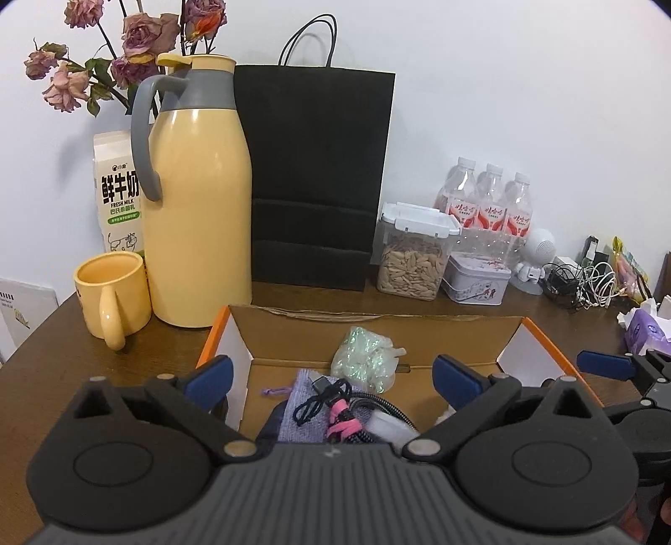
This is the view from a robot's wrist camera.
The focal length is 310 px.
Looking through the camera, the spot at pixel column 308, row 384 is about 232mm away.
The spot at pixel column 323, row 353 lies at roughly 309mm from the camera.
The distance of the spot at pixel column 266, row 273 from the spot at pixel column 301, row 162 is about 175mm.
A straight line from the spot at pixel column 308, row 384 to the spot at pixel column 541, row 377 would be 241mm long.
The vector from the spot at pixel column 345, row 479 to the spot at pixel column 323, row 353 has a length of 262mm.
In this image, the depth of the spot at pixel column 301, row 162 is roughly 412mm.
